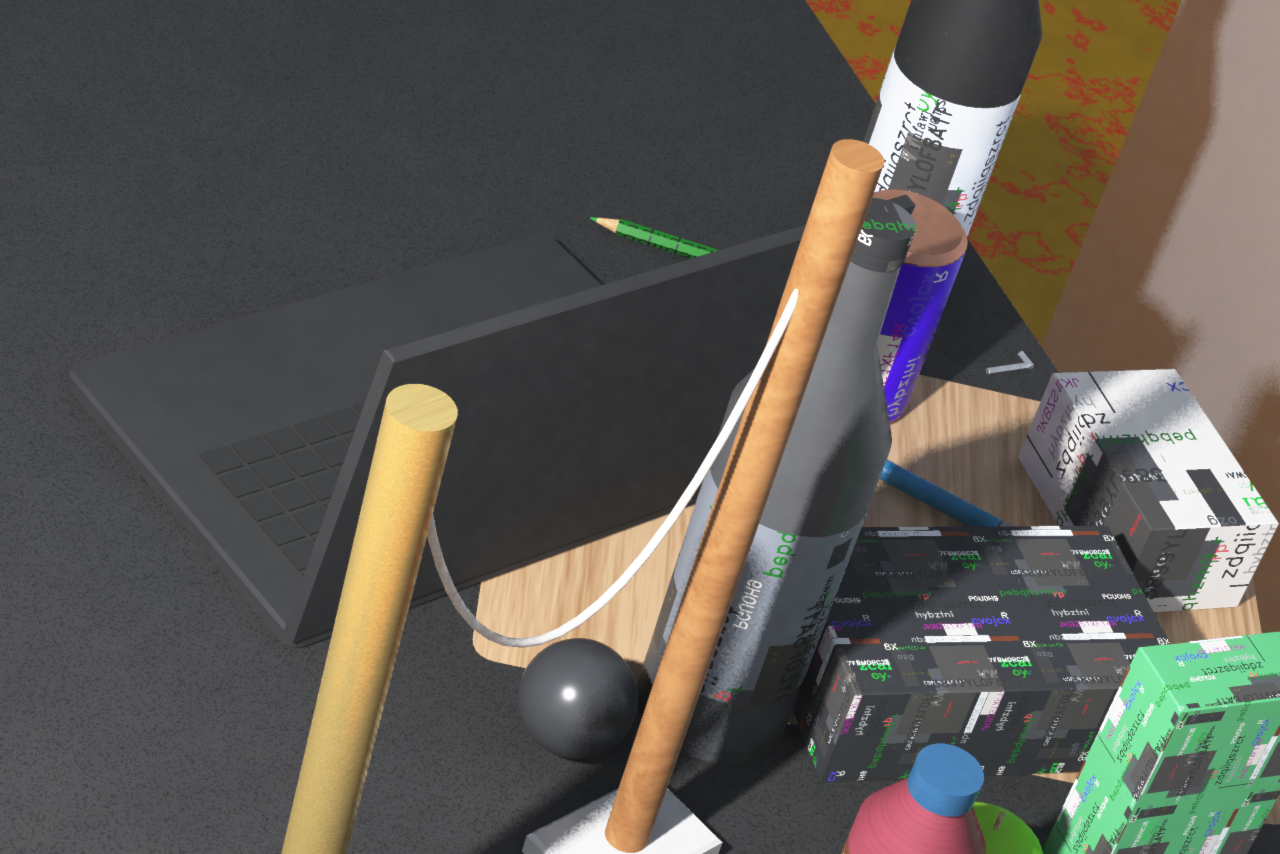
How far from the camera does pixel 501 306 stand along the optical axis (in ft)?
5.325

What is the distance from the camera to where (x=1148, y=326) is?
2203mm

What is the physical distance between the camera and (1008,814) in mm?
1347

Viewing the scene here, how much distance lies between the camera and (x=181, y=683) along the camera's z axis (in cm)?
136.7

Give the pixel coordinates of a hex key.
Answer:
(1013,366)

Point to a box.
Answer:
(1150, 483)

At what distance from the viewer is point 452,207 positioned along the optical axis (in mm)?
1705

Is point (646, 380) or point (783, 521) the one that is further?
point (646, 380)

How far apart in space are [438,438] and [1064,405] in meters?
0.671

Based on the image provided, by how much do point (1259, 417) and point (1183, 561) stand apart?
563mm

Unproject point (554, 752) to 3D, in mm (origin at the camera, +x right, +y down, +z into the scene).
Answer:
(-40, 152, 1370)

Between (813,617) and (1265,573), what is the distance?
81.5 centimetres

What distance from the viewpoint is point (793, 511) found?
1306 mm

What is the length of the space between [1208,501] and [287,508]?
486 mm

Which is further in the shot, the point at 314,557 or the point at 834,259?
the point at 314,557

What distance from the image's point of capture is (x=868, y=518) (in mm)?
1576

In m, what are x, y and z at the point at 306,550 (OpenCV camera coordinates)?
(-0.164, 0.061, 1.435)

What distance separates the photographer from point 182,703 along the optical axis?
1357 mm

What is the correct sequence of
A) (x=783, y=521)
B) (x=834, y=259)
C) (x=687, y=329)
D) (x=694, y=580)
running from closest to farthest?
(x=834, y=259) → (x=694, y=580) → (x=783, y=521) → (x=687, y=329)
